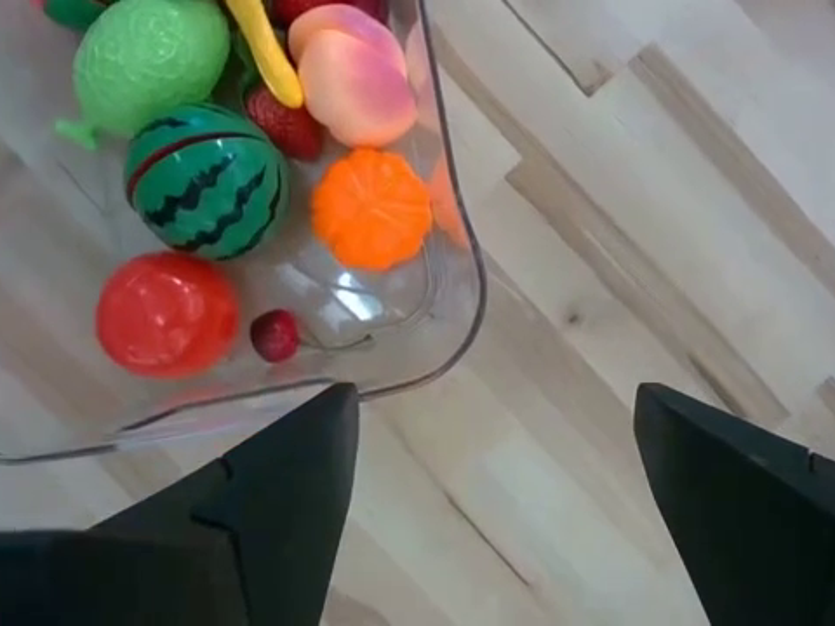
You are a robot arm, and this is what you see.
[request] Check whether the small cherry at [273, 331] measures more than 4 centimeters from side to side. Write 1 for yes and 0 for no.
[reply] 0
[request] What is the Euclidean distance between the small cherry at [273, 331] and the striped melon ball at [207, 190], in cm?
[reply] 6.8 centimeters or so.
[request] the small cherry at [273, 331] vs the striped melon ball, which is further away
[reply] The farther one is the small cherry.
